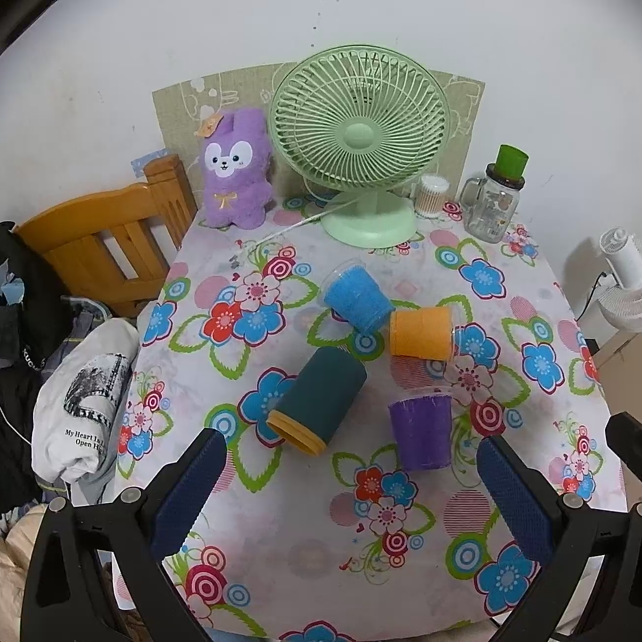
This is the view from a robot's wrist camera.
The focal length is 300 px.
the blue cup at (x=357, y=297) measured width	0.082 m
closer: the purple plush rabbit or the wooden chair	The purple plush rabbit
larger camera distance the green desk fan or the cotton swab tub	The cotton swab tub
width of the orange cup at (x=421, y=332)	0.074 m
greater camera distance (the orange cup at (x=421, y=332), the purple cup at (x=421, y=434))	The orange cup
